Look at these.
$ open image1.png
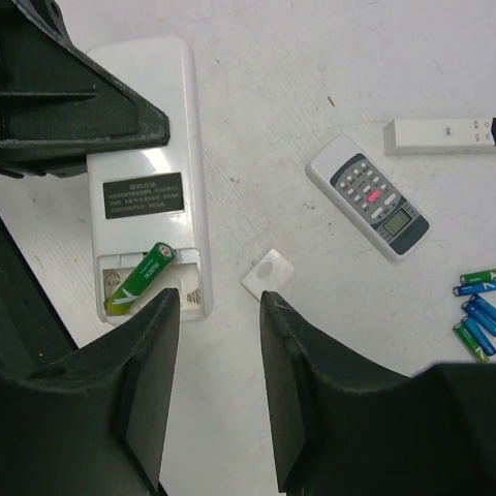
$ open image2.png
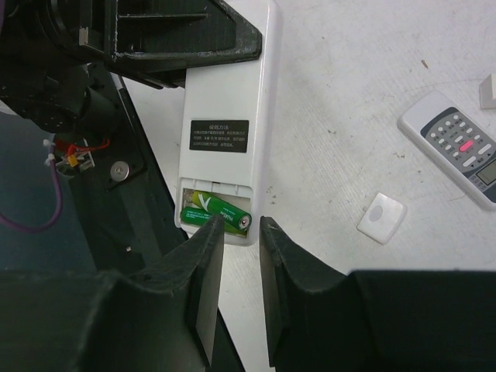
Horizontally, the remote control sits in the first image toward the right.
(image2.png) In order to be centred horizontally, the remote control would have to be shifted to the left.
